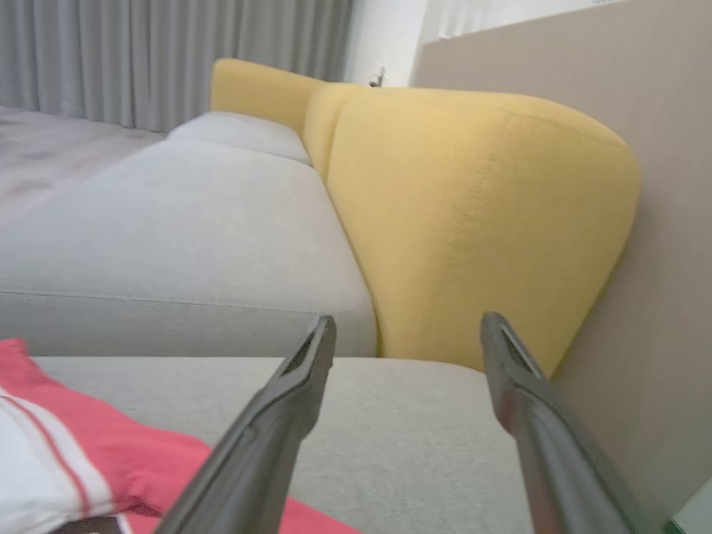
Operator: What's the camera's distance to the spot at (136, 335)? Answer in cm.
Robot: 47.8 centimetres
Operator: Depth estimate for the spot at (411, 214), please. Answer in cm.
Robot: 55.8 centimetres
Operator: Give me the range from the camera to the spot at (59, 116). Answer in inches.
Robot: 116.6 inches
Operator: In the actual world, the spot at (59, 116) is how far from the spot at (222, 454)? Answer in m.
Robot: 3.770 metres
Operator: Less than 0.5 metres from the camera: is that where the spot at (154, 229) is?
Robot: no
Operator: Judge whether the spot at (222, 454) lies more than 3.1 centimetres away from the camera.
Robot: yes
